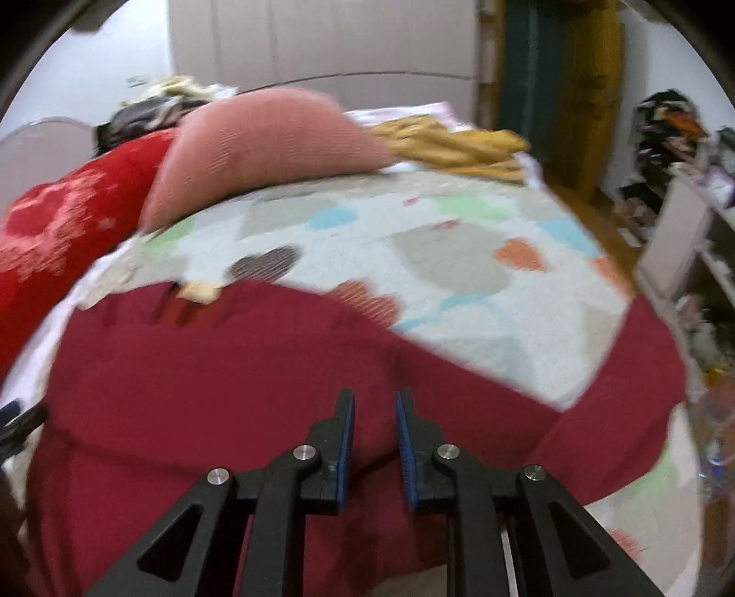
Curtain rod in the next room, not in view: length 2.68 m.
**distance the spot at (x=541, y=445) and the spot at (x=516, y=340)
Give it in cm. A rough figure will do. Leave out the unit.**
9

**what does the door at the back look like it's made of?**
Wood

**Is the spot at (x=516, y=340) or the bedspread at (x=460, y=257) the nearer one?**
spot at (x=516, y=340)

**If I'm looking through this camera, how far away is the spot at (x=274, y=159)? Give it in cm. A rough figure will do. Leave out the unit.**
35

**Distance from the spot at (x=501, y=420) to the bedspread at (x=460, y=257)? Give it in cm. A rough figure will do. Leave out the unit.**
16

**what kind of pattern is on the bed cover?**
Multicolored hearts and blotchy shapes on white

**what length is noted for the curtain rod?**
The curtain rod is noted as 2.68 m long.

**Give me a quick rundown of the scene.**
A dark red long-sleeved garment is laid out on a bed, with the gripper's black jaws in front of it. Cushions and some folded or piled cloth sit toward the far side of the bed. An open doorway and cluttered shelves are visible in the background on the right.

